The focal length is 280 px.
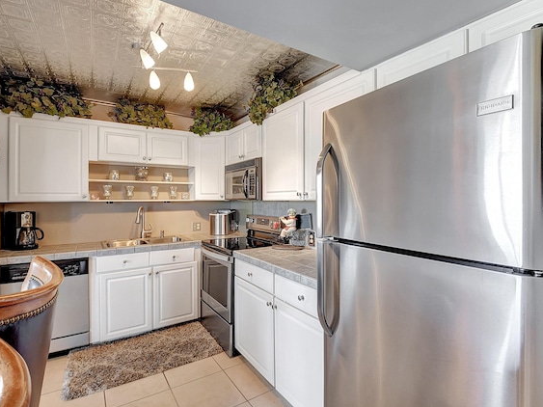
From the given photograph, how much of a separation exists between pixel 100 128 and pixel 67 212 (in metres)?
0.95

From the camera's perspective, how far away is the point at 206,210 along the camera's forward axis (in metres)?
3.85

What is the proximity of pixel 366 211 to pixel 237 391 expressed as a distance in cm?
169

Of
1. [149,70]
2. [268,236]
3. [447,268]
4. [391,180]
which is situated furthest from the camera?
[268,236]

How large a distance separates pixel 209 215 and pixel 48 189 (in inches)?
64.7

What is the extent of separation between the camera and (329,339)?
129cm

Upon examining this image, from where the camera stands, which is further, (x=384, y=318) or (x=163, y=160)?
(x=163, y=160)

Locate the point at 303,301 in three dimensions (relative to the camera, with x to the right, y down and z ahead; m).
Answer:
(0.18, 0.56, 1.63)

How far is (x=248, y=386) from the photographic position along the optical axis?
2.06m

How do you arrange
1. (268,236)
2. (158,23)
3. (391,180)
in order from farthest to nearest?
(268,236), (158,23), (391,180)

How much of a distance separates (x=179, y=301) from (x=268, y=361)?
4.45 feet

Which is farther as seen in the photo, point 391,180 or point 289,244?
point 289,244

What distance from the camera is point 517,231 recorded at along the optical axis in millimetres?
712

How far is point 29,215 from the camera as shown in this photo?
8.48 feet

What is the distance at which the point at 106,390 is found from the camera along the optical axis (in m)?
2.00

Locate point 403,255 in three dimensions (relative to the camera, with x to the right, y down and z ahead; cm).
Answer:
(45, 18, 98)

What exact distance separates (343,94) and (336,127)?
718 millimetres

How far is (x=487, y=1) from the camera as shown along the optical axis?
1.11m

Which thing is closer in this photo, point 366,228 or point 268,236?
point 366,228

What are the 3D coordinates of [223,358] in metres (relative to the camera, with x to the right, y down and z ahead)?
(-0.41, 1.31, 2.41)

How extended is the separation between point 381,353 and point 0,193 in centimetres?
311

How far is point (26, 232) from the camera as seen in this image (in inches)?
101

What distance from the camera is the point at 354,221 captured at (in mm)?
1150
